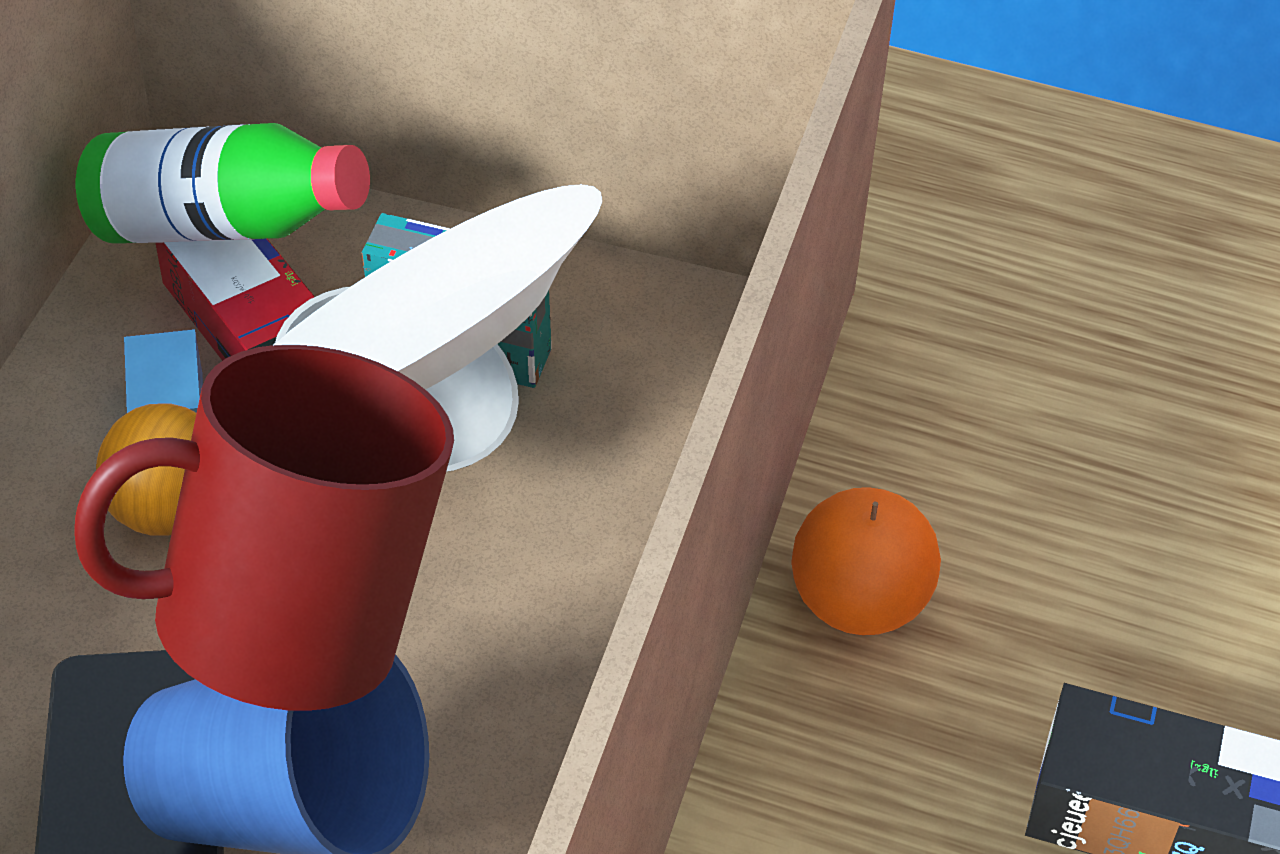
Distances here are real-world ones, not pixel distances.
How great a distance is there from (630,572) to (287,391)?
0.272m

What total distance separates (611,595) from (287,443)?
248 mm

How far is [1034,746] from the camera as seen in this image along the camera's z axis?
100.3 cm

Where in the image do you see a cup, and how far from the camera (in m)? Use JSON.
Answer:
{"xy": [246, 778], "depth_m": 0.824}

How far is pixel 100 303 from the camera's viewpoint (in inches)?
45.63

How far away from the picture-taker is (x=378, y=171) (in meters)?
1.208

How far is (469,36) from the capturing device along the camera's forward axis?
3.674 ft

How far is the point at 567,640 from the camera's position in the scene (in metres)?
1.030

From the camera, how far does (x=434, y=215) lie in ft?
3.963

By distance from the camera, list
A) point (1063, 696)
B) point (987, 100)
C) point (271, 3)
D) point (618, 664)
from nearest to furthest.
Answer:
point (618, 664)
point (1063, 696)
point (271, 3)
point (987, 100)

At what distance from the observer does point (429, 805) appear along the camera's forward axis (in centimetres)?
97.1

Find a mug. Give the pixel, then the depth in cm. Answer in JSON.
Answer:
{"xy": [280, 541], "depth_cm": 76.2}

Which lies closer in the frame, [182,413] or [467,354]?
[467,354]

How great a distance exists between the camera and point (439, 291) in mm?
1028

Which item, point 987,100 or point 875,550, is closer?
point 875,550

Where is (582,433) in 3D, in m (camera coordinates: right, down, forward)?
(-0.028, 0.003, 1.111)

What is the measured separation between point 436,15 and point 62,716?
39.0 centimetres

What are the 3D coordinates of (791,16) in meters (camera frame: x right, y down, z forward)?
(0.070, -0.189, 1.053)

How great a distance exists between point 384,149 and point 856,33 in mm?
315
